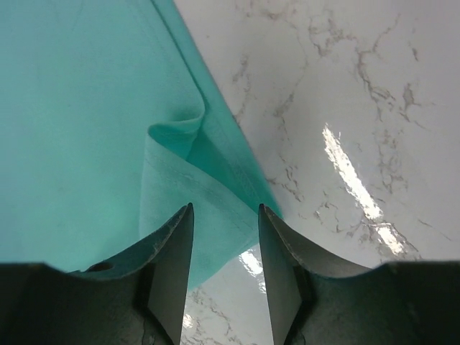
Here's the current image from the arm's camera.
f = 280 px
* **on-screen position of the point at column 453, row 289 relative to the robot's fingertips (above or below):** Below
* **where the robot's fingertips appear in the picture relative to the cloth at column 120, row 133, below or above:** Below
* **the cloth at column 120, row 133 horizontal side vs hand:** Left
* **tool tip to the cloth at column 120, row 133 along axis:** 66 millimetres
